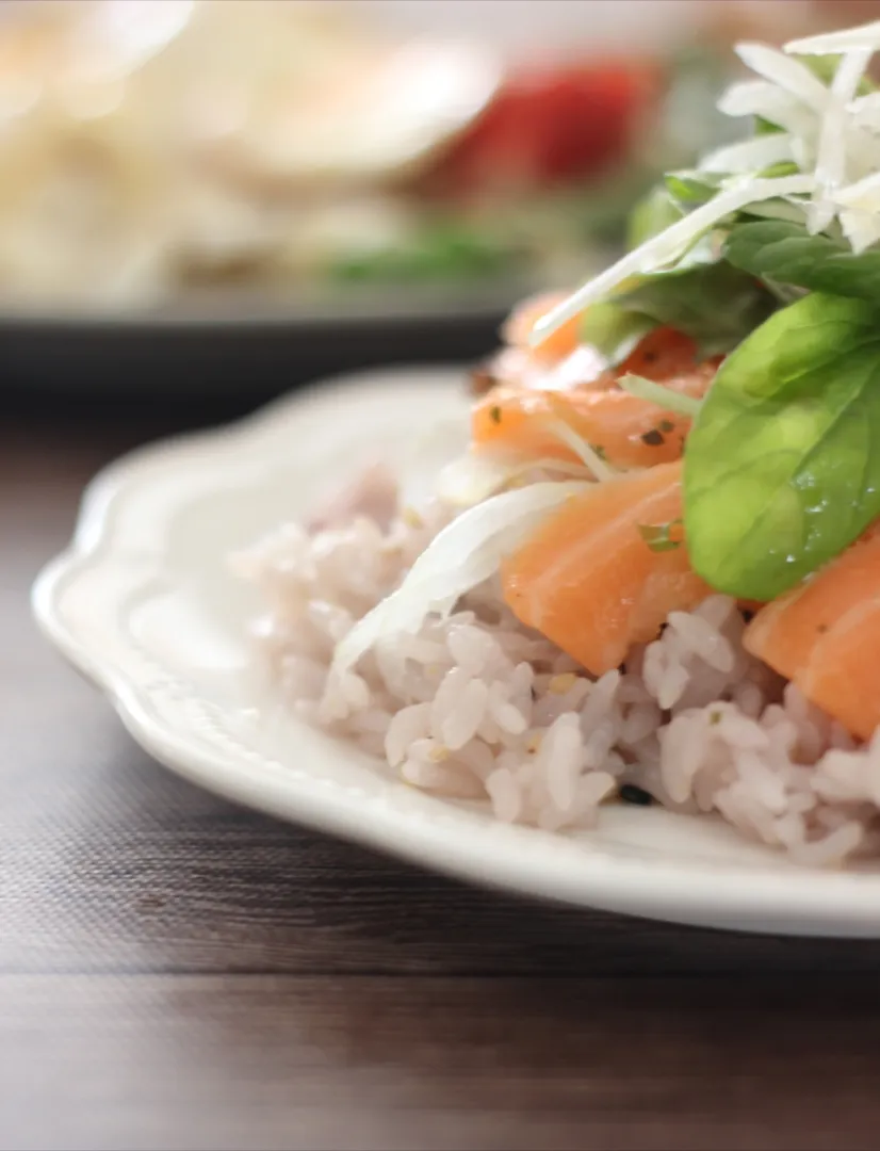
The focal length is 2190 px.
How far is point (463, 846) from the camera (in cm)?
24.3
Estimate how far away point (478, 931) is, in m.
0.261
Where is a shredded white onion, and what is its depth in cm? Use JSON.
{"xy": [669, 244], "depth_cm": 28.6}
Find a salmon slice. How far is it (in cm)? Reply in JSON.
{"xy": [600, 411], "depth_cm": 28.8}
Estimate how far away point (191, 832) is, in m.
0.286
